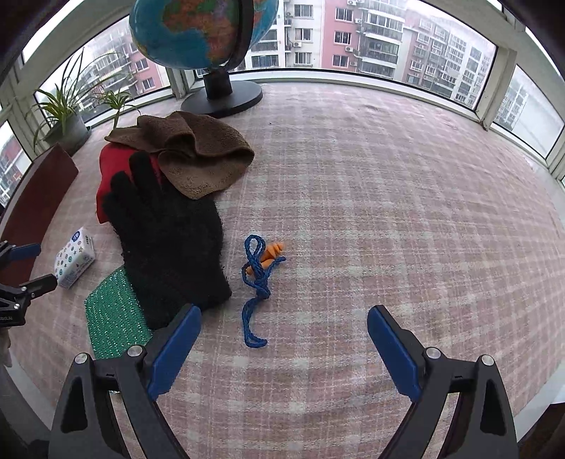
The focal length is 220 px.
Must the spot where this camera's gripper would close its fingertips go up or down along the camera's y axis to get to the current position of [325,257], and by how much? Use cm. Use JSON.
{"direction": "up", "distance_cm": 2.5}

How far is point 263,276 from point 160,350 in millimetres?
109

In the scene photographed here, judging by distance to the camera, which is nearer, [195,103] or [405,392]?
[405,392]

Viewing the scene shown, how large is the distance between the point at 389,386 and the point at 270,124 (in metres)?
0.368

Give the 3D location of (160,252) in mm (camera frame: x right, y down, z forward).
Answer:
(-115, 7, 182)

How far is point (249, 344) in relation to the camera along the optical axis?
159mm

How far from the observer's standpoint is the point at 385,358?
0.083 meters

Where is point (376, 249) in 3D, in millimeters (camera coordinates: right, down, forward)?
(90, 4, 198)

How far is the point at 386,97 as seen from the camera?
0.380m

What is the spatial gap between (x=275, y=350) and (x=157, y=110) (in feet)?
1.828

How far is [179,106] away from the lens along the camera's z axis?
1.242 feet

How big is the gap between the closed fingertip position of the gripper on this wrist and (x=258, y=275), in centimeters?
4.7

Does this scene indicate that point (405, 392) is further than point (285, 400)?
No

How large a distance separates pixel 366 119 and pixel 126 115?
1.980ft

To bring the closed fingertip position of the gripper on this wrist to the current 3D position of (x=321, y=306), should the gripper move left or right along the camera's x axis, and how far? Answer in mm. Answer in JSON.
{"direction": "right", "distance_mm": 31}

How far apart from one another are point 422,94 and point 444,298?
0.554 m

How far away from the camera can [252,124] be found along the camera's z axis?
1.011 ft

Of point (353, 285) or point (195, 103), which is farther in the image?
point (195, 103)

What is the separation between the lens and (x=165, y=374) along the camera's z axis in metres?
0.066

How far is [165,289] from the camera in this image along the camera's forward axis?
0.161 m

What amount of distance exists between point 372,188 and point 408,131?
19.6 centimetres

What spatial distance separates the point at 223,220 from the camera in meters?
0.219

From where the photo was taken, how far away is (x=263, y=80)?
1.323 ft

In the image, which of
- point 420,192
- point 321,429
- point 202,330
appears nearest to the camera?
point 321,429

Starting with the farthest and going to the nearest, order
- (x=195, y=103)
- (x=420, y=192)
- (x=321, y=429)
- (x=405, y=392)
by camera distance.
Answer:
(x=195, y=103)
(x=420, y=192)
(x=321, y=429)
(x=405, y=392)

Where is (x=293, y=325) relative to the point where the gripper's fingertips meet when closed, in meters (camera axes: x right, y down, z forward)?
(0.007, 0.028, 0.038)

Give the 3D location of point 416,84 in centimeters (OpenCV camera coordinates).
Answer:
(35.9, -43.4, 38.3)
